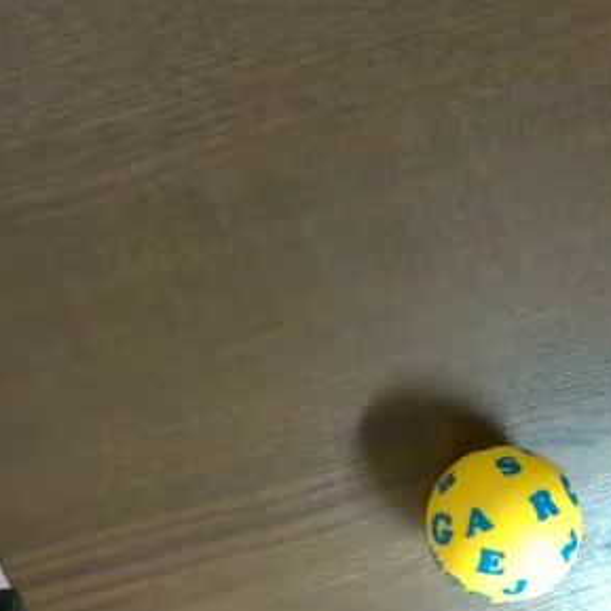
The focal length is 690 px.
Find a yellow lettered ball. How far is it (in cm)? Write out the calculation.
Location: (506, 521)
Opposite edges: (489, 448), (520, 600)
Size in the image = √((520 − 489)² + (600 − 448)²) = 155 px
Real size ≈ 6.1 cm
Distance = focal length × real size / size in the image = 690 × 6.1 / 155 = 27.2 cm
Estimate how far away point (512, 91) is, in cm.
30.0
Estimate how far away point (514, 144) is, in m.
0.304
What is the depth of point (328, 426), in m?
0.315
